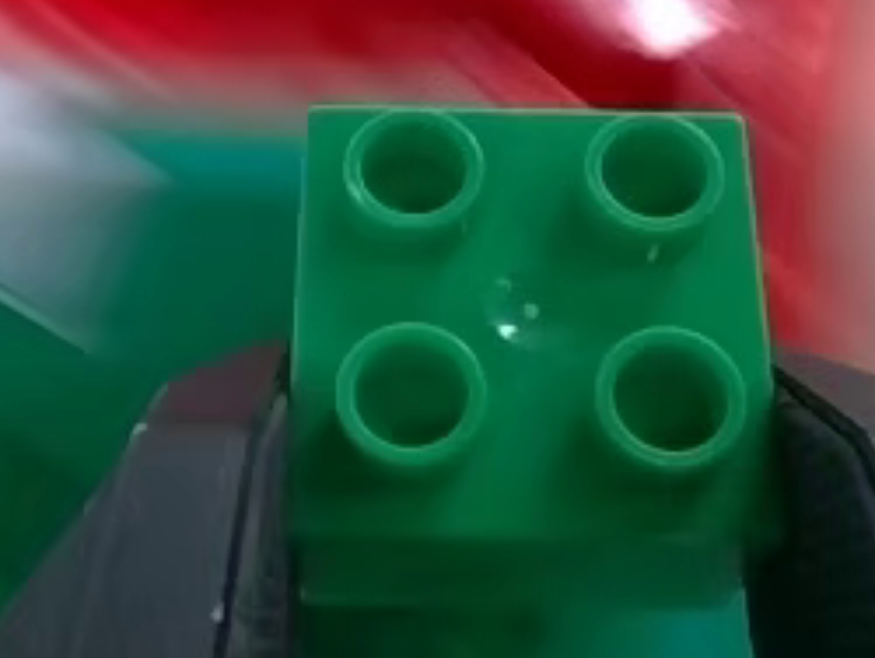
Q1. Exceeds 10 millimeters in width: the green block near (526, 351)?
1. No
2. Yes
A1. 2. Yes

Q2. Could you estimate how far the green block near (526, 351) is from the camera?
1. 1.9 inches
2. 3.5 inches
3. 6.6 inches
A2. 2. 3.5 inches

